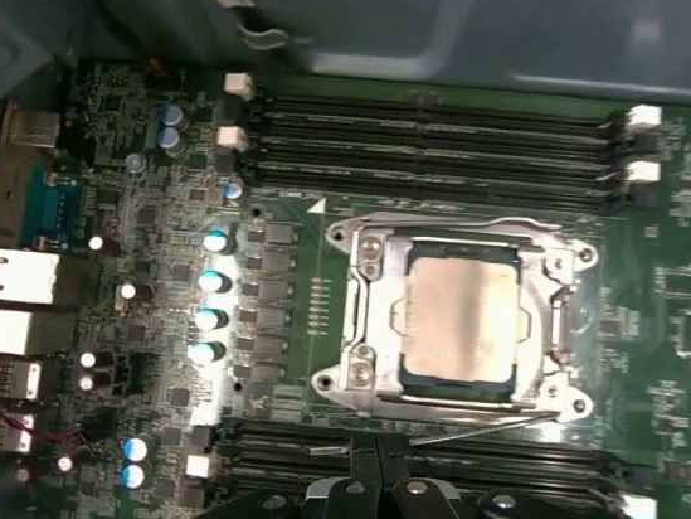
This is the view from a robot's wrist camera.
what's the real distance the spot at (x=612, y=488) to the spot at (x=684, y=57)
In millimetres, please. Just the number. 152
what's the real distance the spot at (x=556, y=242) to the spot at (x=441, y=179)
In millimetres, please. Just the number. 50
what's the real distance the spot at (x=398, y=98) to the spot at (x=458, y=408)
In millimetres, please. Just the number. 122
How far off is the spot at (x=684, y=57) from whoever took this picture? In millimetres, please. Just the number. 170
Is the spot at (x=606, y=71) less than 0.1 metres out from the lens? no
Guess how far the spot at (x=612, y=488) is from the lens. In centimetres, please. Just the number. 17.4
